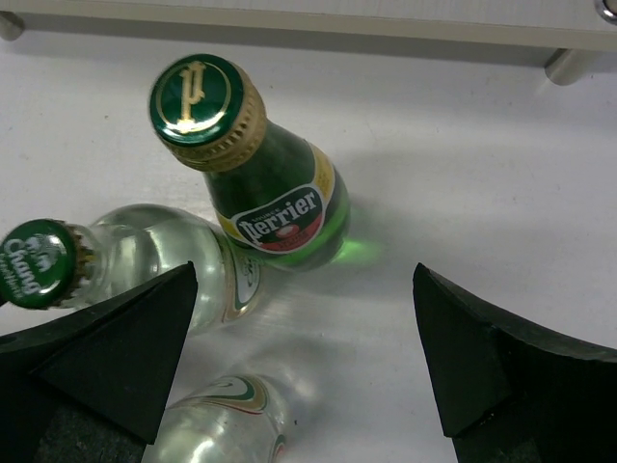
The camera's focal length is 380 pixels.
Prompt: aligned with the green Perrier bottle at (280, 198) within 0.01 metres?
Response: No

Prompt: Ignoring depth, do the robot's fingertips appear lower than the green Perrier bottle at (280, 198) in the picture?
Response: Yes

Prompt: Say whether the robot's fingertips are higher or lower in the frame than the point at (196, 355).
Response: Higher

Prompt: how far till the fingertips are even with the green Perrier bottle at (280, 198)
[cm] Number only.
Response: 1.5

